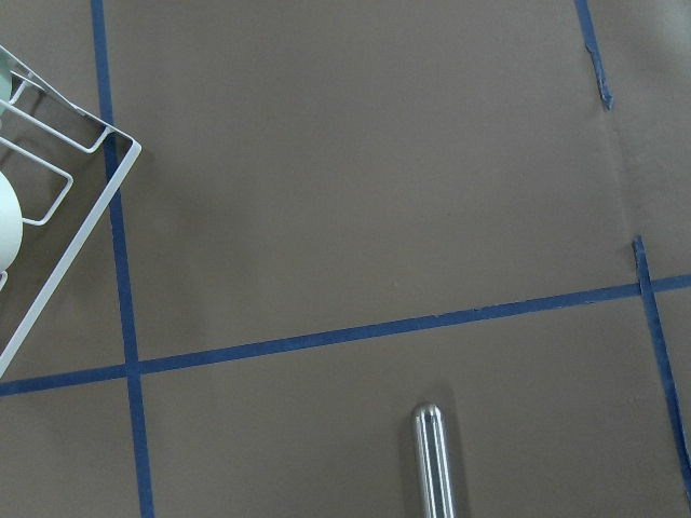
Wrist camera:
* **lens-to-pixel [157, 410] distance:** 37.6 cm
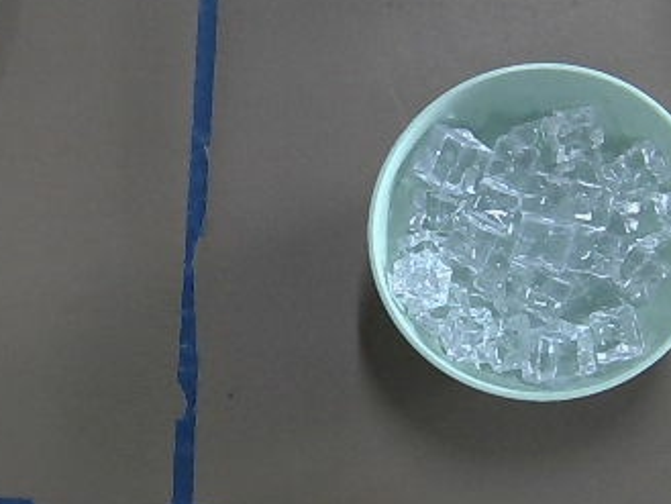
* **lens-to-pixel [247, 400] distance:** 43.5 cm
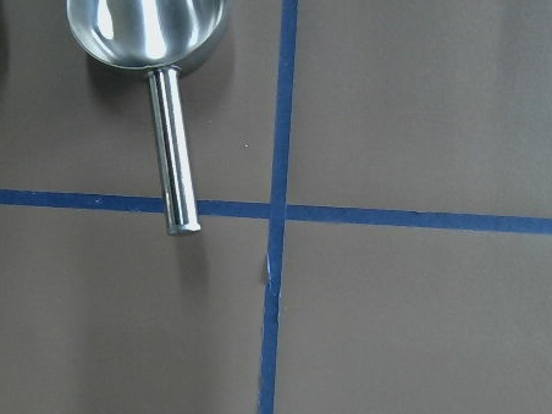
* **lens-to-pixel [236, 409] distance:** 35.9 cm
